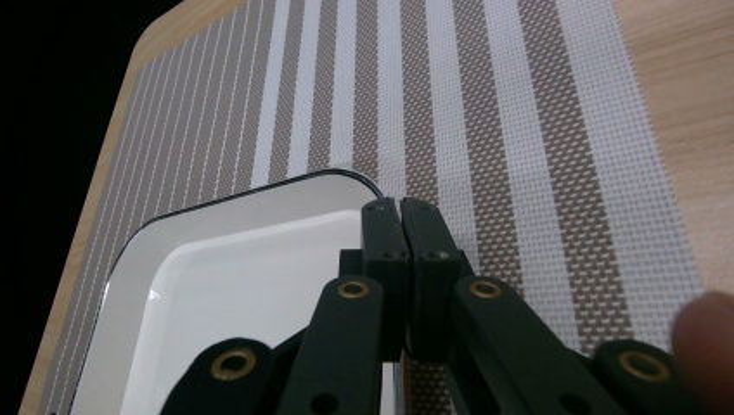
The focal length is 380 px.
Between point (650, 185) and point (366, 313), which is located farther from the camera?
point (650, 185)

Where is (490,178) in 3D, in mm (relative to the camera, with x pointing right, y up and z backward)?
(39, 9, -117)

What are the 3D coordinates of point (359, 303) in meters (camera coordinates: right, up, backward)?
(-0.001, -0.017, -0.065)

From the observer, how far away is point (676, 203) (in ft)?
0.298

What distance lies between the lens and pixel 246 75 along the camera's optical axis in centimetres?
21.1

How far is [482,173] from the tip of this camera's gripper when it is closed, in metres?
0.033

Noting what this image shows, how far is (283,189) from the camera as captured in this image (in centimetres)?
13.3

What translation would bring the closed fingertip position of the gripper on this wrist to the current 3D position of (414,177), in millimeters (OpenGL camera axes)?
(8, 17, -20)

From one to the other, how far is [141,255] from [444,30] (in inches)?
6.81

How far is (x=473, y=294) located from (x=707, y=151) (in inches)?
2.92

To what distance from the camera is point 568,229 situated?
0.101 m

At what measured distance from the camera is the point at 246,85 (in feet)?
0.680

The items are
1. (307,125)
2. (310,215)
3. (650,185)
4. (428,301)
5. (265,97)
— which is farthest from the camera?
(265,97)

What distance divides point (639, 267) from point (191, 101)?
0.791 ft

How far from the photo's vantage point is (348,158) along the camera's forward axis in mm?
151

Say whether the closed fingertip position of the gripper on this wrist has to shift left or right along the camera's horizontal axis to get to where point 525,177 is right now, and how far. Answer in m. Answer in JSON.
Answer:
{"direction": "right", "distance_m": 0.038}

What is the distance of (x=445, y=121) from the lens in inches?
5.21

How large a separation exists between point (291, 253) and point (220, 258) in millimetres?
48

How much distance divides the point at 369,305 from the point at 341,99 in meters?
0.118

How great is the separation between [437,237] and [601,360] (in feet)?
0.120

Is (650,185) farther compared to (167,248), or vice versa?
(167,248)

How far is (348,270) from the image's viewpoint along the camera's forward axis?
0.082 m

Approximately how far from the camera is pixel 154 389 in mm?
163

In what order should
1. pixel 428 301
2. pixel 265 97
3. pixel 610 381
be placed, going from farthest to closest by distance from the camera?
pixel 265 97 → pixel 428 301 → pixel 610 381

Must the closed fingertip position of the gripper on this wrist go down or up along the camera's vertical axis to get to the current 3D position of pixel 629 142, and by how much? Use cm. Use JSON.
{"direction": "up", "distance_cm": 2.4}

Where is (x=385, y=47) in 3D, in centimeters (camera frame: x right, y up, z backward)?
(0.8, 6.8, -16.0)

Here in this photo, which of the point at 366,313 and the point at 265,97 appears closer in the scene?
the point at 366,313
